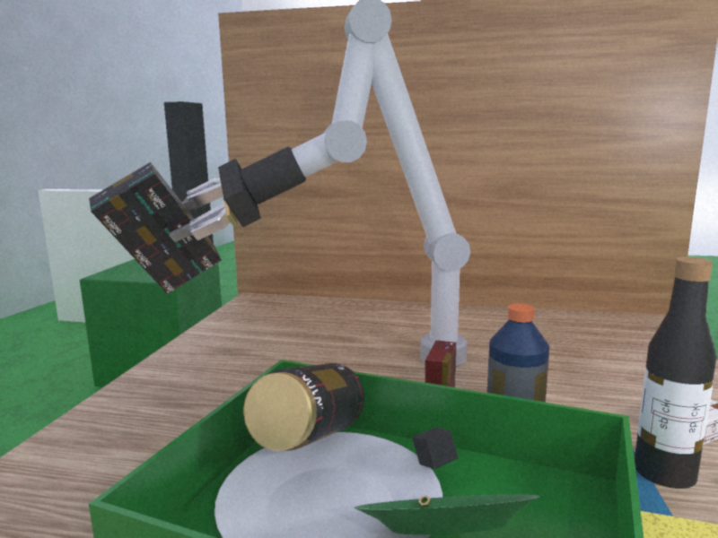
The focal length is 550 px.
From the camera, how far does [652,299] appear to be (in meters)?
1.07

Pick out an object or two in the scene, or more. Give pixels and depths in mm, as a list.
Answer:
- bottle [519, 357]: 631 mm
- jar [302, 405]: 509 mm
- box [150, 227]: 746 mm

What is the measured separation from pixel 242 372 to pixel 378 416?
0.27 metres

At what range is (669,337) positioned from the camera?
0.54 m

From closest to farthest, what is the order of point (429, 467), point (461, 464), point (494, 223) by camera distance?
point (429, 467), point (461, 464), point (494, 223)

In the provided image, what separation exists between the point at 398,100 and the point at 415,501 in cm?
50.7

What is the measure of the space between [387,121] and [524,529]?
0.53 m

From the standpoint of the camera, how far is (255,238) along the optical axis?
122.2 centimetres

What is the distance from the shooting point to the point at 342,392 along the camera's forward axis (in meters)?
0.58

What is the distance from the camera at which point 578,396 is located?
0.75 meters

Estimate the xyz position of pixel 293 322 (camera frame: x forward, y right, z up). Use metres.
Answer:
(1.061, -0.127, -0.103)

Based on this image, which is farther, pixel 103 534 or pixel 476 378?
pixel 476 378

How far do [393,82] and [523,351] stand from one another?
393 millimetres

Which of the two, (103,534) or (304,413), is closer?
(103,534)

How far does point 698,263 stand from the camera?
1.708 feet

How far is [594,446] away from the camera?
0.57 meters

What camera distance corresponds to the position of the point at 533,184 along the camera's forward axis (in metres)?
1.07

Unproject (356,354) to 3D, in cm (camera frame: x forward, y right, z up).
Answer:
(90.5, -0.4, -14.0)
